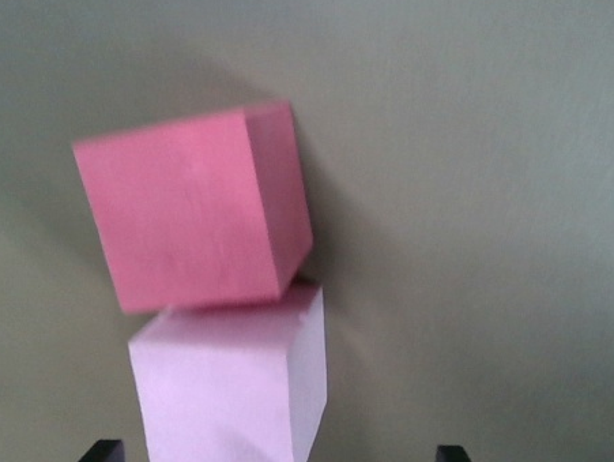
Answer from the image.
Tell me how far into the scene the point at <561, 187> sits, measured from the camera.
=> Approx. 0.20 m
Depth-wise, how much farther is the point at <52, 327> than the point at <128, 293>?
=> Approx. 0.09 m
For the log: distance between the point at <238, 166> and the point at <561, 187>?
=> Approx. 0.12 m
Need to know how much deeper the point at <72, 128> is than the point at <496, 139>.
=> Approx. 0.03 m
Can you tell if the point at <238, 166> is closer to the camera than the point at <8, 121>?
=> Yes
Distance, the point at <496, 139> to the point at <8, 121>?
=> Approx. 0.21 m
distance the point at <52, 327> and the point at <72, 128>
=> Approx. 0.10 m
